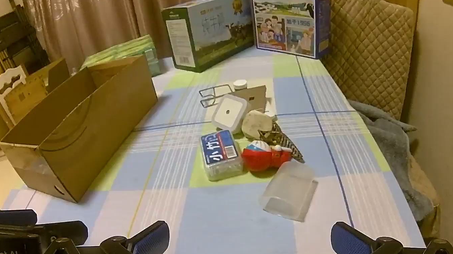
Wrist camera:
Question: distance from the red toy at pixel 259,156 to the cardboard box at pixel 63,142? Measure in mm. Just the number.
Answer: 313

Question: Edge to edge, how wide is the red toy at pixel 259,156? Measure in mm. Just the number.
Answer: 36

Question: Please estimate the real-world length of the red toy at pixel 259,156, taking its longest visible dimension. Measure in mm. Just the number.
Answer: 70

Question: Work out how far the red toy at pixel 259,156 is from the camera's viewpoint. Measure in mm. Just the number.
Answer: 352

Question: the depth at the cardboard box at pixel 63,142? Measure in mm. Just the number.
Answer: 319

